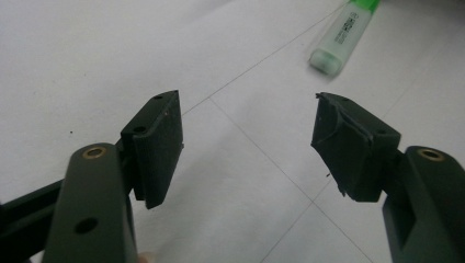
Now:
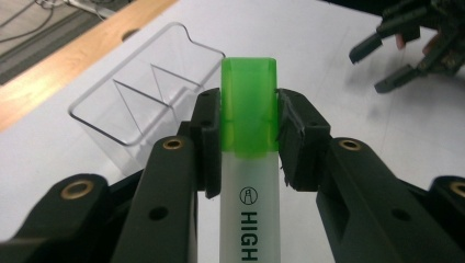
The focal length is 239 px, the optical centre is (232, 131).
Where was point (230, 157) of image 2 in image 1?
moved
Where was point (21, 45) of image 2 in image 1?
out of view
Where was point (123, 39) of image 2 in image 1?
out of view
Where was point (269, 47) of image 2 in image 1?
out of view
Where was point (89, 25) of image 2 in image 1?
out of view
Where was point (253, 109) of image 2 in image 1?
moved
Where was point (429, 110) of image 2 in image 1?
out of view
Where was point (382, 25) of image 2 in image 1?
out of view
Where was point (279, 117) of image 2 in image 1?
on the gripper
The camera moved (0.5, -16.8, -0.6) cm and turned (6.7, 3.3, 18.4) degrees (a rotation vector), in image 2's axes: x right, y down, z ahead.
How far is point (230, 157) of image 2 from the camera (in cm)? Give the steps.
Match in image 1: it moved, so can't triangulate
Depth ≈ 9.2 cm
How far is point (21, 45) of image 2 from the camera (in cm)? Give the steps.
Match in image 1: out of view, so can't triangulate
Depth ≈ 136.3 cm
